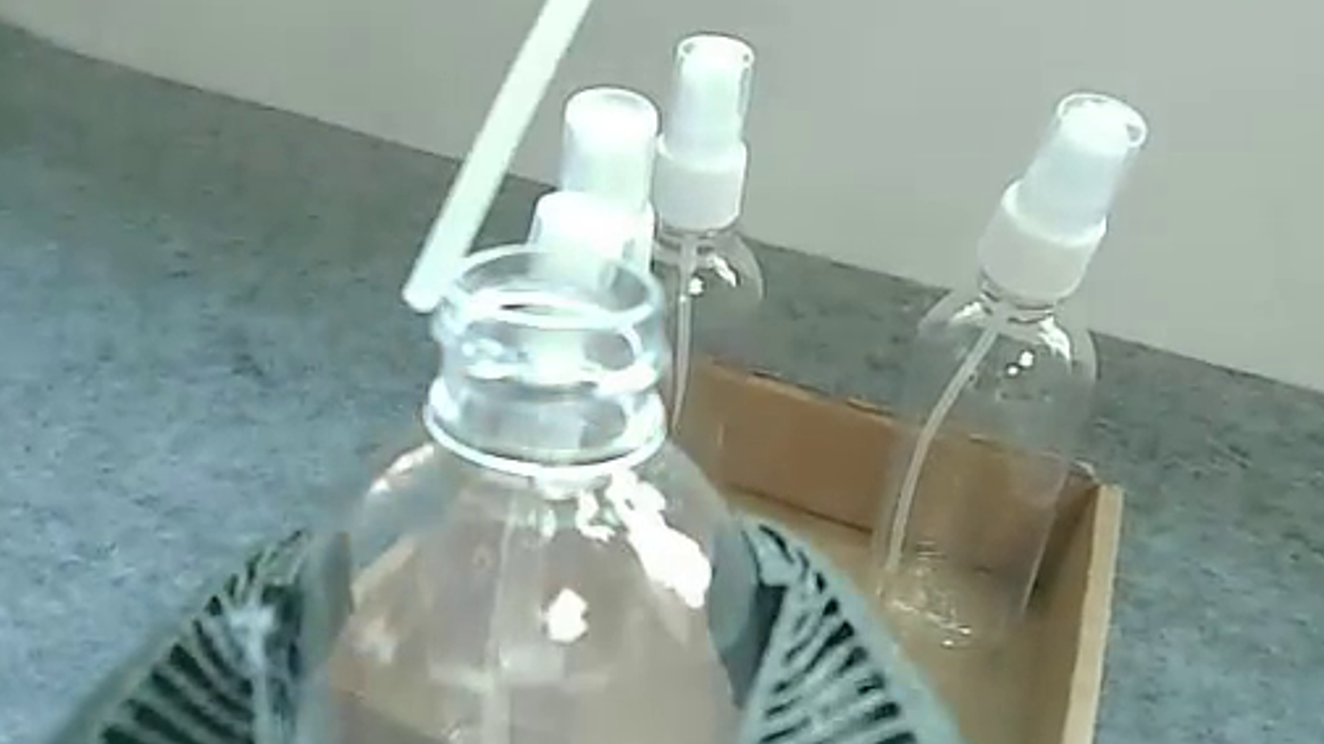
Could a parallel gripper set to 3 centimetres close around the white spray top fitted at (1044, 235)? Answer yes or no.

yes

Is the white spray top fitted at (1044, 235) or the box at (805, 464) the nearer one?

the white spray top fitted

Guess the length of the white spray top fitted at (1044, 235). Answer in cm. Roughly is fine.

approx. 5 centimetres

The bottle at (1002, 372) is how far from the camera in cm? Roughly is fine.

approx. 27 centimetres

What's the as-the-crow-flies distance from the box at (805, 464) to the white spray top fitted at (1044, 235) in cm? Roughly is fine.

approx. 12 centimetres

